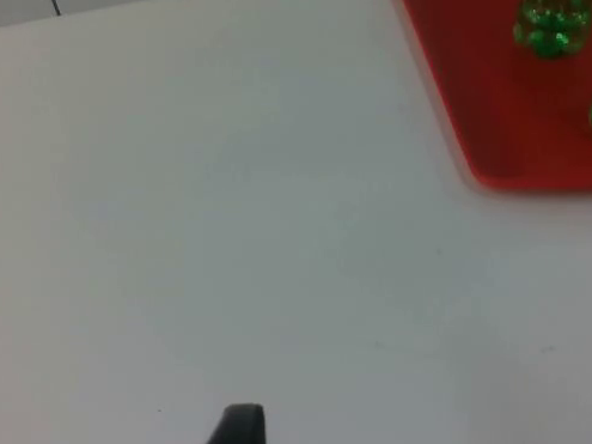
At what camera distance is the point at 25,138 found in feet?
1.964

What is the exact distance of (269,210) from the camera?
53.1 cm

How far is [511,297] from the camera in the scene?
46.9 centimetres

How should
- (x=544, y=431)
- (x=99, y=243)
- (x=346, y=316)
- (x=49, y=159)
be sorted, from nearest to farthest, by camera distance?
(x=544, y=431)
(x=346, y=316)
(x=99, y=243)
(x=49, y=159)

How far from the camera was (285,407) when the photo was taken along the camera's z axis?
425 millimetres

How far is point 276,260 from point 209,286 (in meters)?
0.049

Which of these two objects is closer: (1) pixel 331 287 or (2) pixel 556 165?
(1) pixel 331 287

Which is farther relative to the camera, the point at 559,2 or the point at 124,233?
the point at 559,2

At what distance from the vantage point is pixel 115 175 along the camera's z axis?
56.4 centimetres

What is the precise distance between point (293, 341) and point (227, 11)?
1.231 ft

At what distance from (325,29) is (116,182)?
0.248m

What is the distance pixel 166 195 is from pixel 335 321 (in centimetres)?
16.9

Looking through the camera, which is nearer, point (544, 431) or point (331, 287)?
point (544, 431)

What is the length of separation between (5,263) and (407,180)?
0.293 metres

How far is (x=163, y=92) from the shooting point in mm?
628

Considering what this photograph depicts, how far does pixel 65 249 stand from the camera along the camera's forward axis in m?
0.516

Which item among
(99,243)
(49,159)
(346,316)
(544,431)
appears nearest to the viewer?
(544,431)

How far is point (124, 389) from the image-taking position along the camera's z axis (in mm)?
439

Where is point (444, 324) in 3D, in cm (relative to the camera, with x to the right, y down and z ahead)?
(9.3, 6.4, 45.8)

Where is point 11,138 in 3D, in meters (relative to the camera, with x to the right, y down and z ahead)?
(-0.231, -0.068, 0.600)

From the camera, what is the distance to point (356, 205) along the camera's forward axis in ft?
1.736

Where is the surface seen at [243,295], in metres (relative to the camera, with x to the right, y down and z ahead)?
(-0.035, 0.048, 0.481)

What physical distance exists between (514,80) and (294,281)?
265mm
